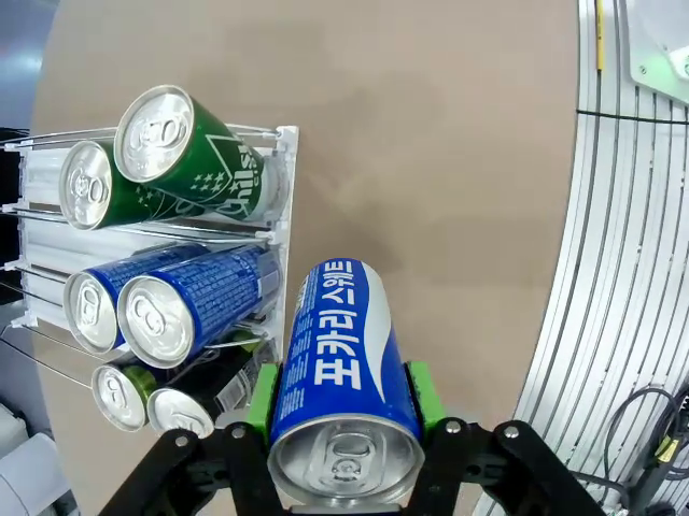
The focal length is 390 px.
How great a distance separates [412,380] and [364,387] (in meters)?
0.029

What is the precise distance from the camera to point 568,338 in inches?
16.43

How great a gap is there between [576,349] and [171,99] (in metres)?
0.491

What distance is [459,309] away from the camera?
0.997 ft

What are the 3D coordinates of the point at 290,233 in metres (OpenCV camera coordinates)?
(-0.046, -0.022, 0.314)

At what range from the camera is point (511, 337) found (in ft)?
0.984

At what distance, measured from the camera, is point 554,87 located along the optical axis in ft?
0.853

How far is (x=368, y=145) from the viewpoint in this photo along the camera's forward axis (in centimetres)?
29.4

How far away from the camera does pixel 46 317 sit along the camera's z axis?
1.251 ft

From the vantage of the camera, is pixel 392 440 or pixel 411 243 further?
pixel 411 243

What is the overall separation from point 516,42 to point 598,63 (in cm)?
20.7

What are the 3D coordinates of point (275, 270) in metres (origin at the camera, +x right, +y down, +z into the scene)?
(-0.057, 0.008, 0.305)

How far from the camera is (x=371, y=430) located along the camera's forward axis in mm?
105

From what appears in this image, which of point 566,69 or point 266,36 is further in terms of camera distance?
point 266,36

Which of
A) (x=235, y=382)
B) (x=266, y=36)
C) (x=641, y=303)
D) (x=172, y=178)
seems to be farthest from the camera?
(x=641, y=303)

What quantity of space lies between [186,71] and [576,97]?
1.118 feet

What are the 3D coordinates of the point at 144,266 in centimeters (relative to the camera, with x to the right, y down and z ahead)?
(-12.7, 0.4, 22.1)

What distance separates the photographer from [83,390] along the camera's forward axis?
15.64 inches

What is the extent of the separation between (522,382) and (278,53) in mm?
353

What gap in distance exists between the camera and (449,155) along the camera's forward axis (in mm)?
285

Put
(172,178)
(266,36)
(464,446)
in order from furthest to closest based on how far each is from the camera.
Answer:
(266,36)
(172,178)
(464,446)

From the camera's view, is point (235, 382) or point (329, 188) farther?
point (329, 188)

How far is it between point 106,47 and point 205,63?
0.142 meters
